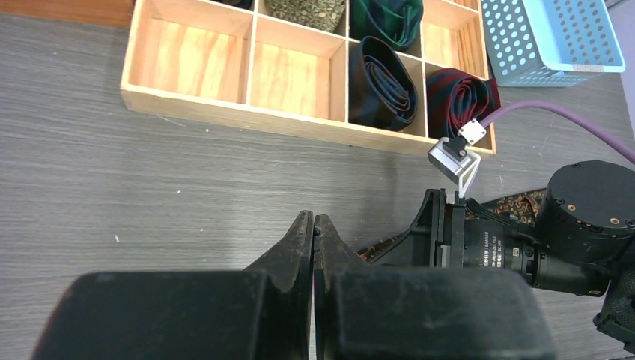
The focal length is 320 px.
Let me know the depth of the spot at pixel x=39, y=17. 0.313 m
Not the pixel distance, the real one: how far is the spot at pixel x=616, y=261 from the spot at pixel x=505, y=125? 0.338 m
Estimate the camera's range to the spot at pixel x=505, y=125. 0.515 m
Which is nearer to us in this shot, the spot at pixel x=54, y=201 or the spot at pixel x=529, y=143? the spot at pixel x=54, y=201
